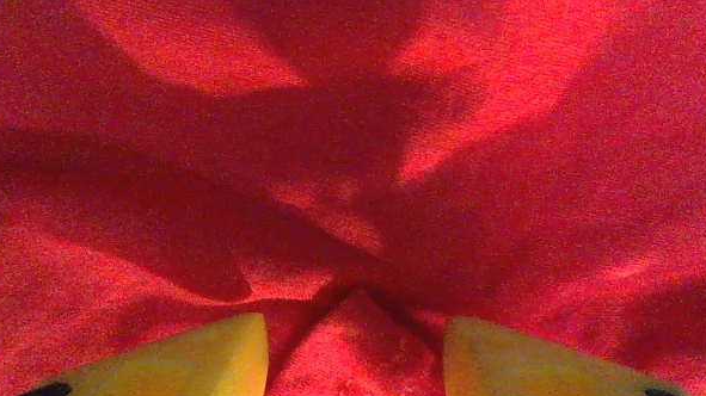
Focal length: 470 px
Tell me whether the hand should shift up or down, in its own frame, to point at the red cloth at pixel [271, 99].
Up
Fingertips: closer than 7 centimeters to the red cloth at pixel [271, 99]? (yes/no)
Yes
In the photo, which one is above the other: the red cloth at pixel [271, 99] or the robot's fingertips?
The red cloth at pixel [271, 99]
